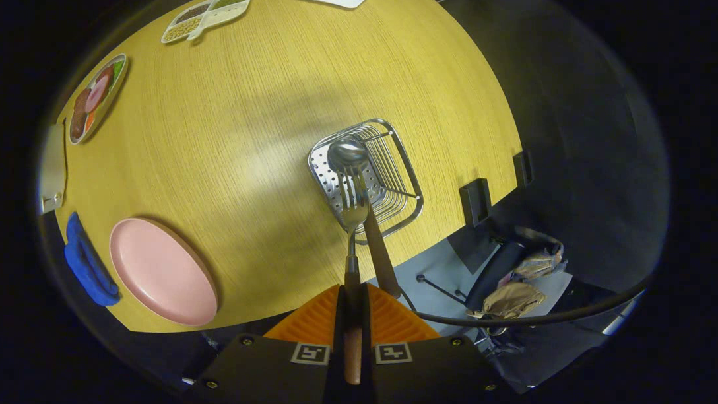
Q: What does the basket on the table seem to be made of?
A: It seems to be made of metal.
Q: How far away does the yellow table at pixel (x=246, y=122) sit from the point where this was shot (mm)?
A: 228 millimeters
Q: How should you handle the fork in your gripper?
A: Hold it firmly by the handle.
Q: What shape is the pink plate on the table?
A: The pink plate is oval.
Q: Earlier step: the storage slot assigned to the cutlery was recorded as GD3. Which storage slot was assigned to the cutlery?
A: Slot GD3
